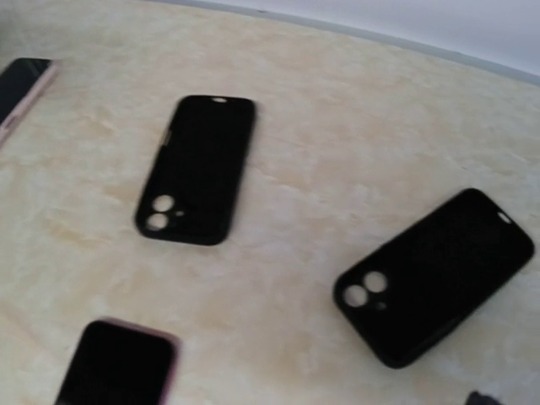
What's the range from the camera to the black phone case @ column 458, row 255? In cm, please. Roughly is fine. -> 30cm.
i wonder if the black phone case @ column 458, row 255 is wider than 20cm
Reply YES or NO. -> NO.
